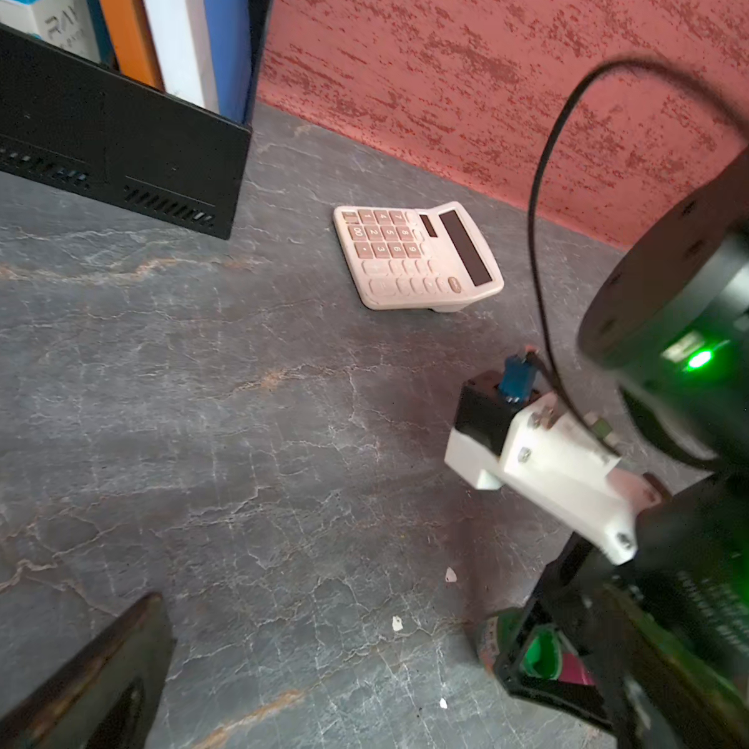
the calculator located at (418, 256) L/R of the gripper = Right.
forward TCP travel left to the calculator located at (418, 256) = 34.5 centimetres.
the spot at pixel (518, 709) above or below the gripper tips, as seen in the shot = Below.
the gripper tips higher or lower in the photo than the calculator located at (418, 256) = Lower.
